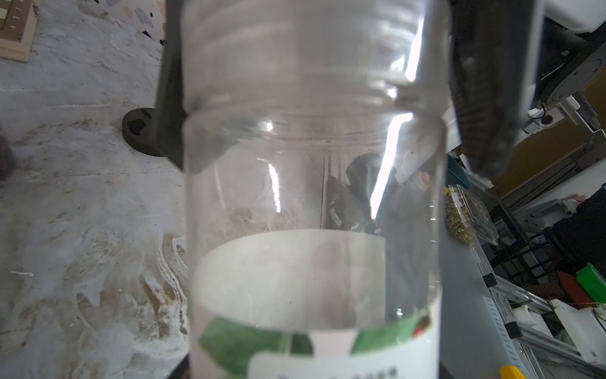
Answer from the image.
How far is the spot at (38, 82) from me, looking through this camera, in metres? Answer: 0.350 m
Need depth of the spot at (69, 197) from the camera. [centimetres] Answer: 28.0 cm
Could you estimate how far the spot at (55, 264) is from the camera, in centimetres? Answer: 24.0 cm
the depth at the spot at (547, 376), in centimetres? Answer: 51.5 cm
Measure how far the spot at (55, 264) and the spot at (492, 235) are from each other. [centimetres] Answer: 85.4 cm
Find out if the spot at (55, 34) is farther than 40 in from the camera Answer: no
